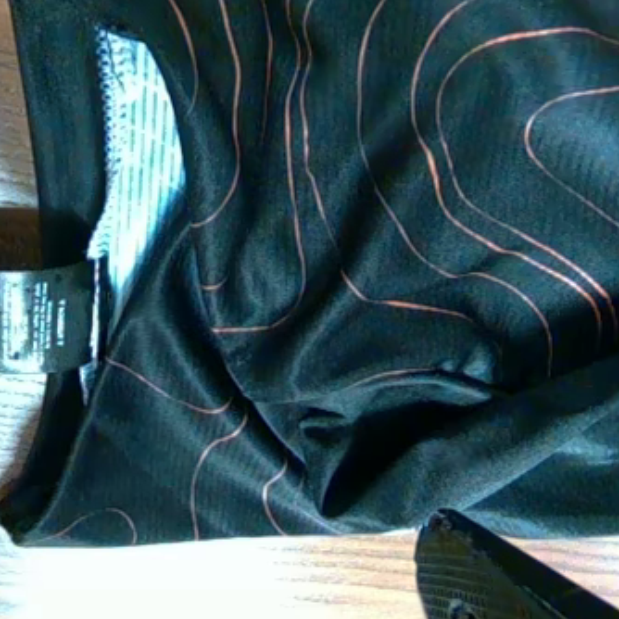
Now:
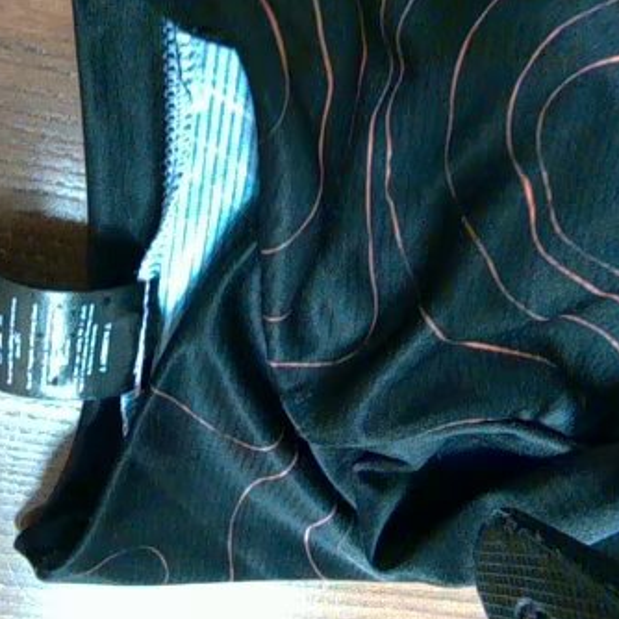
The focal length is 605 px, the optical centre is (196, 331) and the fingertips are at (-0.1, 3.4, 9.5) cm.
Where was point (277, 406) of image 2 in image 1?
[222, 370]
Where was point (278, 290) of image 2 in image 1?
[211, 260]
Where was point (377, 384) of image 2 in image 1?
[306, 343]
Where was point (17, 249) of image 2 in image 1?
out of view
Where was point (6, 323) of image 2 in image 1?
out of view
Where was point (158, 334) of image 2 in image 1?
[111, 309]
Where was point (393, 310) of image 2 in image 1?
[319, 275]
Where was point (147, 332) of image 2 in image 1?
[100, 308]
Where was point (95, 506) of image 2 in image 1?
[61, 472]
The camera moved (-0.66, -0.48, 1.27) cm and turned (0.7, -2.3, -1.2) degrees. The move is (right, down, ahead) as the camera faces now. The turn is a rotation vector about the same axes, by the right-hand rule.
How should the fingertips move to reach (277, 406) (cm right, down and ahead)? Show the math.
Match in image 1: (222, 370)
Lens distortion: small
With the camera's turn undone = (222, 370) rotated by (-0.7, 2.3, 1.2) degrees = (246, 378)
Shift in x = 246 - 277 = -31 px
Pixels from centre = 246 - 196 = 50 px
Depth = (focal length × move right - pixels from centre × move ahead) / shift = (605 × (-0.66) - 50 × 1.27) / (-31) = (-399.3 - 63.5) / (-31) = -462.8 / (-31) = 14.9 cm
Right of the camera = (x - centre x) × depth / focal length = (277 - 196) × 14.9 / 605 = 2.0 cm
Down from the camera = (y - centre y) × depth / focal length = (406 - 331) × 14.9 / 605 = 1.8 cm
Offset = (right, down, depth) - fingertips = (2.0, 1.8, 14.9) - (-0.1, 3.4, 9.5) = (2.1, -1.6, 5.4) cm
Between the fingers? no
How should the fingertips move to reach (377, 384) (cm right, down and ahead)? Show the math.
Match in image 1: (306, 343)
Lens distortion: small
With the camera's turn undone = (306, 343) rotated by (-0.7, 2.3, 1.2) degrees = (331, 353)
Shift in x = 331 - 377 = -46 px
Pixels from centre = 331 - 196 = 135 px
Depth = (focal length × move right - pixels from centre × move ahead) / shift = (605 × (-0.66) - 135 × 1.27) / (-46) = (-399.3 - 171.45) / (-46) = -570.75 / (-46) = 12.4 cm
Right of the camera = (x - centre x) × depth / focal length = (377 - 196) × 12.4 / 605 = 3.7 cm
Down from the camera = (y - centre y) × depth / focal length = (384 - 331) × 12.4 / 605 = 1.1 cm
Offset = (right, down, depth) - fingertips = (3.7, 1.1, 12.4) - (-0.1, 3.4, 9.5) = (3.8, -2.3, 2.9) cm
Between the fingers? no
